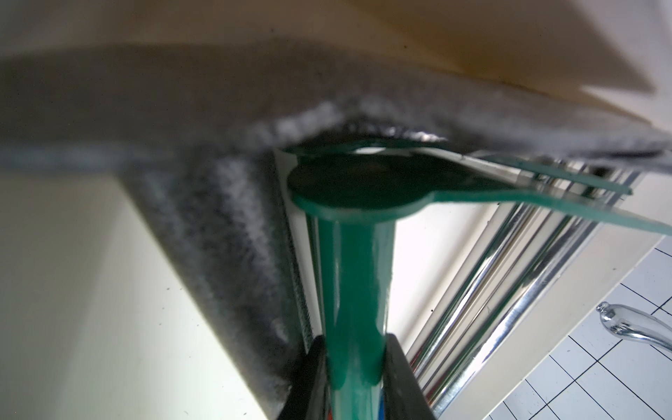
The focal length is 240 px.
What's the distance from the claw tips to the green shaft at [353, 371]? Answer: about 1.4 centimeters
